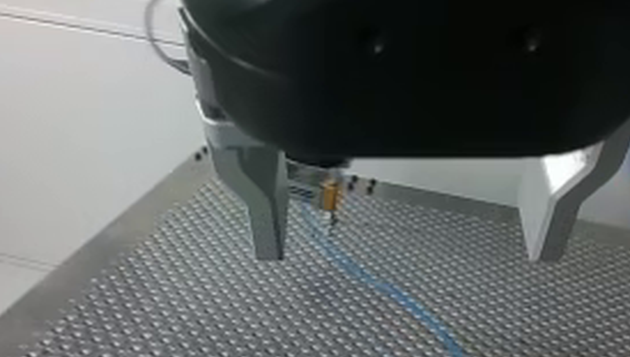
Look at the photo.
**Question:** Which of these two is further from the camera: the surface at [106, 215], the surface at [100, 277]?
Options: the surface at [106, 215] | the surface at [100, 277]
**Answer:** the surface at [106, 215]

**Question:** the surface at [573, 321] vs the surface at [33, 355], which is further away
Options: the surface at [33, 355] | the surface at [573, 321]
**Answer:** the surface at [573, 321]

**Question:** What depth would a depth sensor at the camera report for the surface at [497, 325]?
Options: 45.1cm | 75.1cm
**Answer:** 75.1cm

